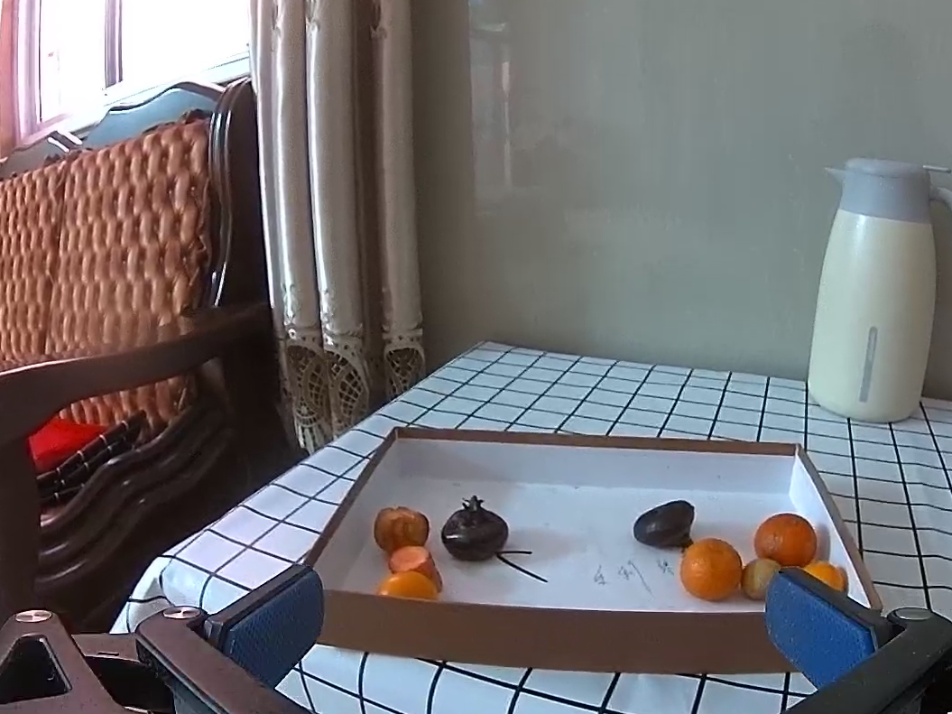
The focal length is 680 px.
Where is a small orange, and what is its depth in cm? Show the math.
Location: (710, 570)
Endpoints: (679, 569), (742, 569)
Span in the image = 742 − 679 = 63 px
True span ≈ 3.8 cm
Depth = focal length × true span / span in the image = 680 × 3.8 / 63 = 41.0 cm
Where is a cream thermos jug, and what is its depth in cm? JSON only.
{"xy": [875, 284], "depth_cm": 59.8}
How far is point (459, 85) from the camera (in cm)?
80.1
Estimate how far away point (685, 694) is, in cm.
33.0
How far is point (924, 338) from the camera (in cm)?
61.9
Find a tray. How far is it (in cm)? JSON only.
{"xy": [520, 619], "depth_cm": 33.6}
